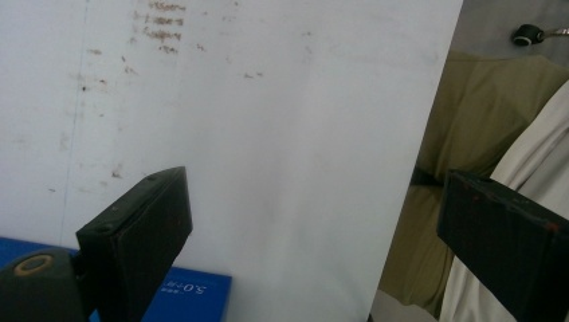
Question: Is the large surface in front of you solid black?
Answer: No, the large surface is white, with some dark marks on it.

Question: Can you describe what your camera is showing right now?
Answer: I see a white surface with brownish smudges, a blue item with white printing partly in view at the bottom, my two dark gripper fingers, and tan and off-white fabric beyond the edge on the right.

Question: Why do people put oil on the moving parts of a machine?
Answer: Oil reduces friction, so the parts move smoothly and wear down more slowly.

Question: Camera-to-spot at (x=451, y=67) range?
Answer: approximately 37.0 cm

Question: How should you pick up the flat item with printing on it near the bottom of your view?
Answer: Grip it gently by its edges.

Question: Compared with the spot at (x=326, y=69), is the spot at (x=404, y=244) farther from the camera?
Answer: yep

